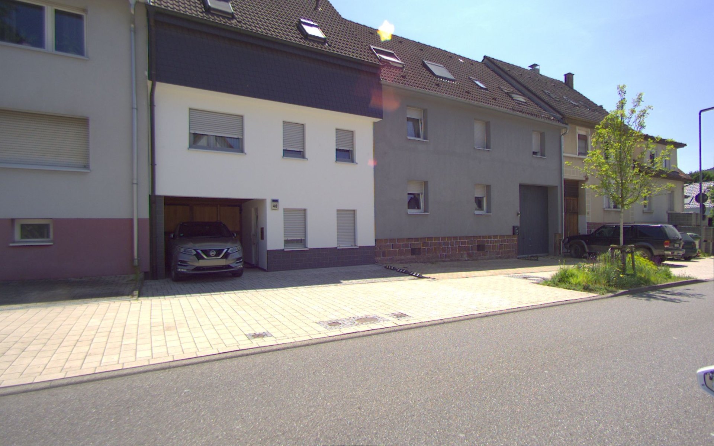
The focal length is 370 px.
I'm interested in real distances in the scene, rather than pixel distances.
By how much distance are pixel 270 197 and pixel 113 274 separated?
15.1 feet

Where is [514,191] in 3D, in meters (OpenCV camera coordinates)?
(7.47, -1.58, 17.71)

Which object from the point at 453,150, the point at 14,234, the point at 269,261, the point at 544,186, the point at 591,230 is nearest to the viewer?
the point at 14,234

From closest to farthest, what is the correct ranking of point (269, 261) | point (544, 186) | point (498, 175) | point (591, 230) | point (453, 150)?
point (269, 261) < point (453, 150) < point (498, 175) < point (591, 230) < point (544, 186)

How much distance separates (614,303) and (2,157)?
1403 centimetres

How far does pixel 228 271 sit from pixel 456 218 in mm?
9603

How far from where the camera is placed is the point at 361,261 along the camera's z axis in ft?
43.7

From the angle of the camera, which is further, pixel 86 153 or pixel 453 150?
pixel 453 150

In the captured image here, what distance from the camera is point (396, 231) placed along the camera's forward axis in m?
14.2

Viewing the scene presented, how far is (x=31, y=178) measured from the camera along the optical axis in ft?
28.4

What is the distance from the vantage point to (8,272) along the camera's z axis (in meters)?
8.45

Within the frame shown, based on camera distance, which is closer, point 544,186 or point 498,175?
point 498,175

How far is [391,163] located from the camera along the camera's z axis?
14.0 meters

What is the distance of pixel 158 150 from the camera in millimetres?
10069

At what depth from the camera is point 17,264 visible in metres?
8.52

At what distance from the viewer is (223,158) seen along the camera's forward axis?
10.9 m

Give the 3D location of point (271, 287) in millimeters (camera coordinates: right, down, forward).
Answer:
(-2076, 1401, 8594)

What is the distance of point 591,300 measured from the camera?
779 centimetres

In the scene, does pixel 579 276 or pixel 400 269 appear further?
pixel 400 269

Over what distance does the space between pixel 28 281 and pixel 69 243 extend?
1.13 metres

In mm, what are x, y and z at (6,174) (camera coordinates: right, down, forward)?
(-8146, -1147, 8449)

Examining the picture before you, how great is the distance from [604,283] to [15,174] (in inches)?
575

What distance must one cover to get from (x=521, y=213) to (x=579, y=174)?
17.5 feet
